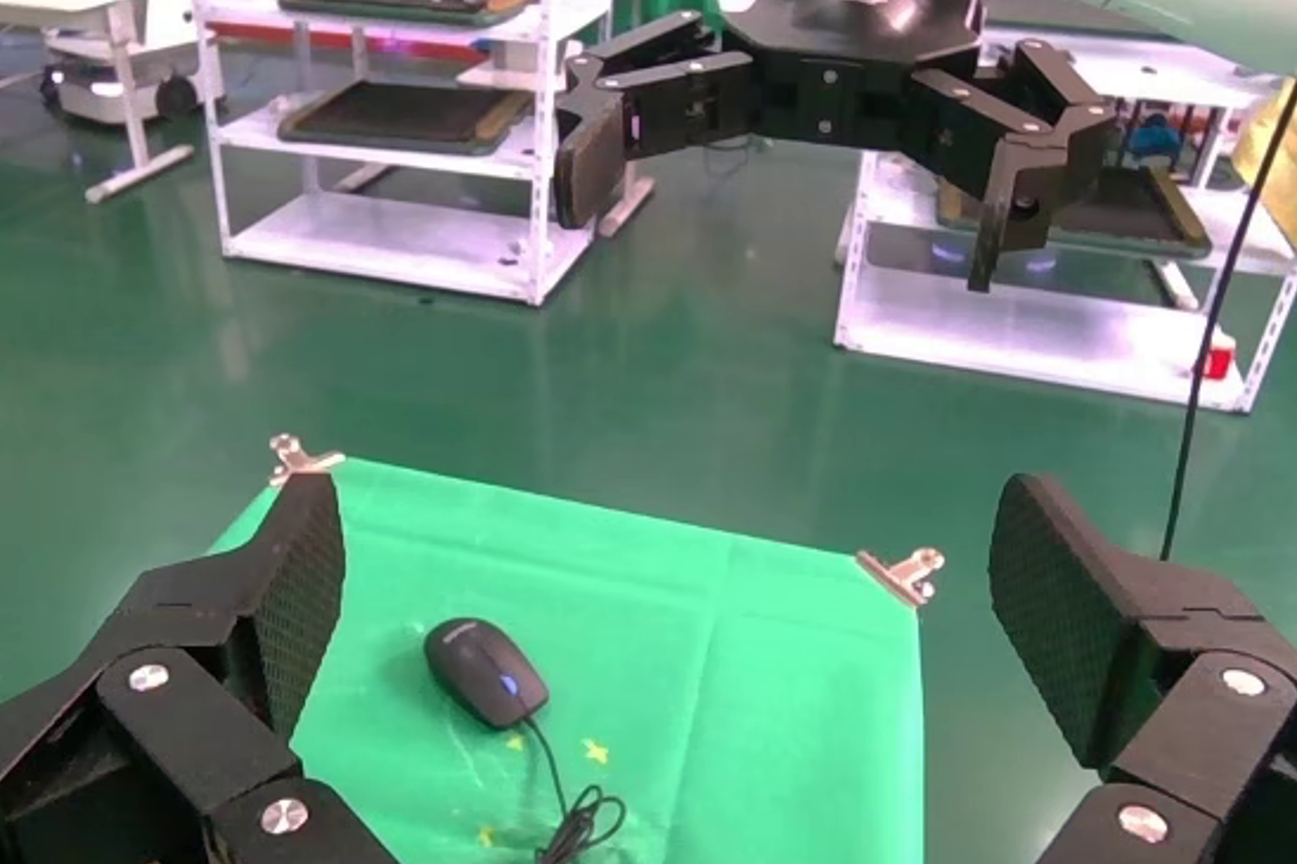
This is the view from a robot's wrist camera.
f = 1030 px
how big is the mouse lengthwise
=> Best guess, 9.2 centimeters.
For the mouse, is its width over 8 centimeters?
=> no
